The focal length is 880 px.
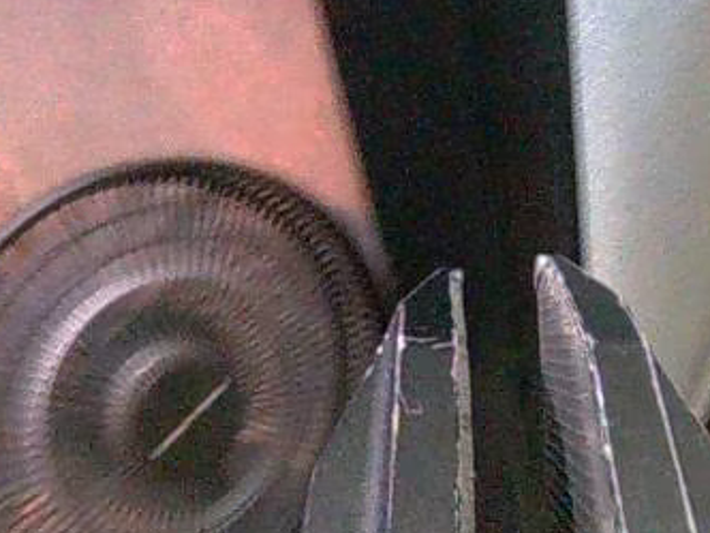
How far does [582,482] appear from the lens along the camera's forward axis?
0.252 ft

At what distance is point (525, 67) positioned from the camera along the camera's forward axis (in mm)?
439

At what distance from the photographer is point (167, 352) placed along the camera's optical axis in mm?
591

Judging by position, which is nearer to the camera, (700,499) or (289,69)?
(700,499)

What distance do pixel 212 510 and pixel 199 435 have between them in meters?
0.052

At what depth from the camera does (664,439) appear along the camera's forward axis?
77mm

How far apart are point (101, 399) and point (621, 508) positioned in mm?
536

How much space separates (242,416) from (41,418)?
132 millimetres

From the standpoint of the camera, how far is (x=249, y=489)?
0.622 meters

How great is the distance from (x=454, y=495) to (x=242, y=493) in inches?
22.41

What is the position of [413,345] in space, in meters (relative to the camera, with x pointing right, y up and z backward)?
(0.006, -0.008, -0.087)

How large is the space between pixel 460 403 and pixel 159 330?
1.731 ft

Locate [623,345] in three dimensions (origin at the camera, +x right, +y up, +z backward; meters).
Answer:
(0.026, -0.008, -0.086)

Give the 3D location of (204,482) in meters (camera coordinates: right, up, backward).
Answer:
(-0.101, -0.144, -0.609)

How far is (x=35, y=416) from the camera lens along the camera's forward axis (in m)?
0.550

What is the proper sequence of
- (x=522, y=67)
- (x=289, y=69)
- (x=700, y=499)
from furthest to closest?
(x=289, y=69), (x=522, y=67), (x=700, y=499)

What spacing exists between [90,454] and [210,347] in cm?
9.9

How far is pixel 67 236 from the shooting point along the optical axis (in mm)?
554

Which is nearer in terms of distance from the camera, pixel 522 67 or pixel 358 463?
pixel 358 463

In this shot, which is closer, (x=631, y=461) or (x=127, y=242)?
(x=631, y=461)

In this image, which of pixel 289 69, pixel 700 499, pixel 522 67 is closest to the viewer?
pixel 700 499

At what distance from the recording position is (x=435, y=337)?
3.48 inches

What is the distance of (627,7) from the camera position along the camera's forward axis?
48.1cm
